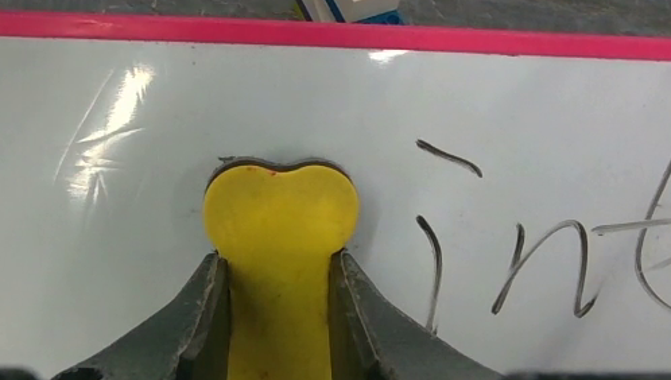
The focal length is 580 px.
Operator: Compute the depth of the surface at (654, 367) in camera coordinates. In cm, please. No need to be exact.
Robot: 18 cm
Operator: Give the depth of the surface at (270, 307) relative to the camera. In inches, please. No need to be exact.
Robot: 6 in
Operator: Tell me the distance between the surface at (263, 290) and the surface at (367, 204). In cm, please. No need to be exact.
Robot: 4 cm
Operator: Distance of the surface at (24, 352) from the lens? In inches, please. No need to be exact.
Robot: 6 in
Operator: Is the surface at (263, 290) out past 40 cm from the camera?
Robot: no
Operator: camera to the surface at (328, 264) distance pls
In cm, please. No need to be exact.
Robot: 14 cm
